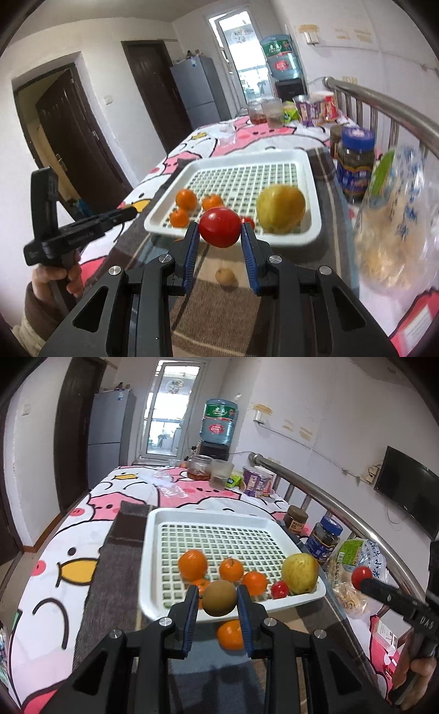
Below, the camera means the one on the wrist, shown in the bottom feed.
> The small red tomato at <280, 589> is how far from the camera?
Close to 24.3 centimeters.
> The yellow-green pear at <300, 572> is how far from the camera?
Close to 24.4 centimeters.
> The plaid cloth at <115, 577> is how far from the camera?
Close to 22.3 centimeters.
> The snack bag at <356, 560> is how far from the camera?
Close to 26.9 centimeters.
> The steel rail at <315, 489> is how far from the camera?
Close to 59.5 centimeters.
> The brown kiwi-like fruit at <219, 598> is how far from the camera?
Close to 10.7 centimeters.
